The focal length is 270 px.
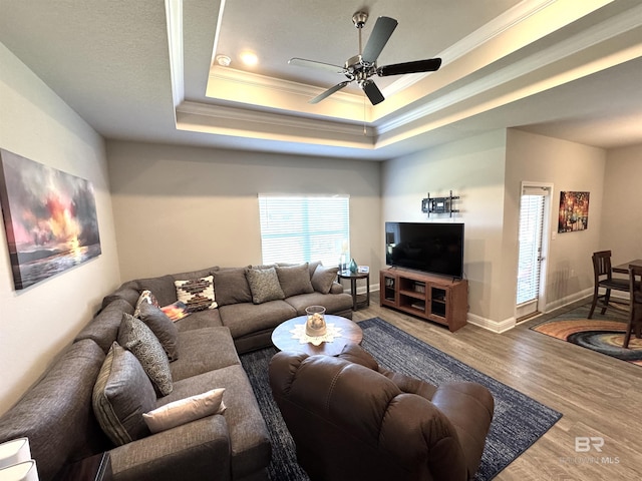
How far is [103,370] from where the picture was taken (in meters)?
1.39

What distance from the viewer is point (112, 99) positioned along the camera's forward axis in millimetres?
2146

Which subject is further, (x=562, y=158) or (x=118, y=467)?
(x=562, y=158)

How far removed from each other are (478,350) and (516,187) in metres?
2.06

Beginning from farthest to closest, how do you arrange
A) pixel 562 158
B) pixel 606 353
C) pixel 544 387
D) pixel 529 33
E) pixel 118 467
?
pixel 562 158 → pixel 606 353 → pixel 544 387 → pixel 529 33 → pixel 118 467

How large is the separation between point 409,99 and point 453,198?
1.56 metres

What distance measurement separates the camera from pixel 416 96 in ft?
9.73

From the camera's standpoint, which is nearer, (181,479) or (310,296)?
(181,479)

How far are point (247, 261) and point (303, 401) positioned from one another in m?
3.20

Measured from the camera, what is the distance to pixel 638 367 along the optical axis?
2.58m

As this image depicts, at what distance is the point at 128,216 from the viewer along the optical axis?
3.39 meters

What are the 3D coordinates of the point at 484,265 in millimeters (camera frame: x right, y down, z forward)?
(2174, 328, 3541)

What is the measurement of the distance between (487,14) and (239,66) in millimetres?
2229

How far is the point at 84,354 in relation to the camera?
1.49 m

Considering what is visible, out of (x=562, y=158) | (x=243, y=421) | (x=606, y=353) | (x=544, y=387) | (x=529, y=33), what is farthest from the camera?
(x=562, y=158)

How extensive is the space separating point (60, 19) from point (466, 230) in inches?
167

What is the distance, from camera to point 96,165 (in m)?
2.81

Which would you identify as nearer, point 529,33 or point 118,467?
point 118,467

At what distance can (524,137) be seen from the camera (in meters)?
3.37

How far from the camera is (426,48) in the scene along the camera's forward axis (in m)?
2.46

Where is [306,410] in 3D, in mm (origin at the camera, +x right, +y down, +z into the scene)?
(-63, 735, 1147)

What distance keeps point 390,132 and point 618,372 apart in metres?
3.58

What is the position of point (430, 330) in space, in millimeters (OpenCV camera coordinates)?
(1475, 1205, 3564)
